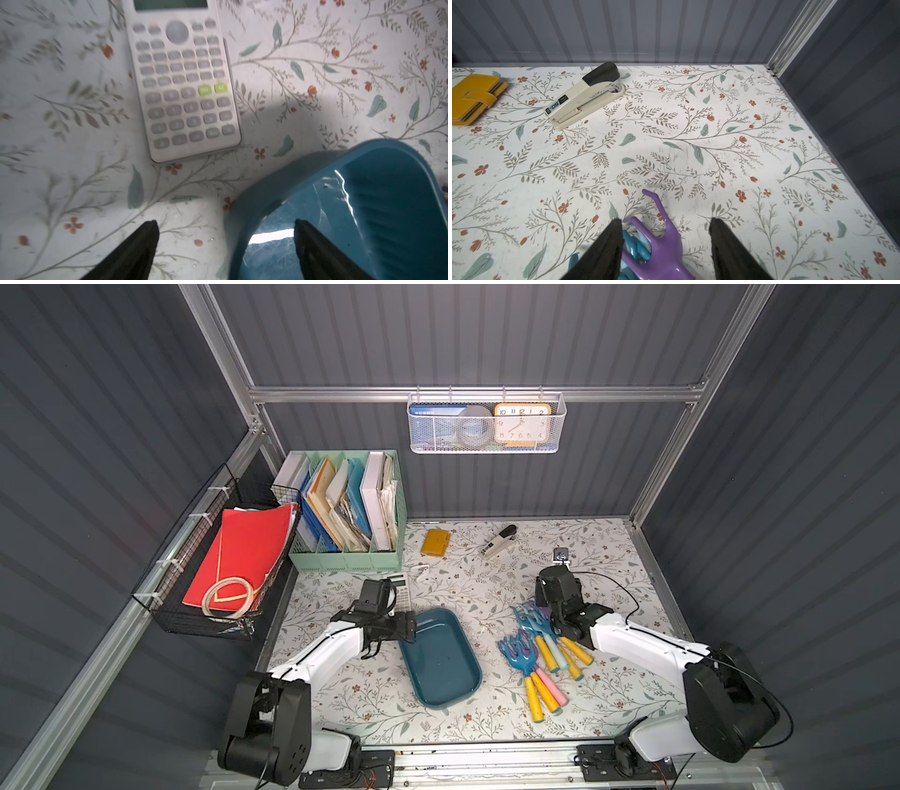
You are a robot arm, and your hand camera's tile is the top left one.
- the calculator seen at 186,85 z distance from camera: 129 mm
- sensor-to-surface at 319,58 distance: 171 mm
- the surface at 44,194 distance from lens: 121 mm
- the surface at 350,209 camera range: 166 mm
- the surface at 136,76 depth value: 122 mm
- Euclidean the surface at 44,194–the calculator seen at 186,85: 135 mm
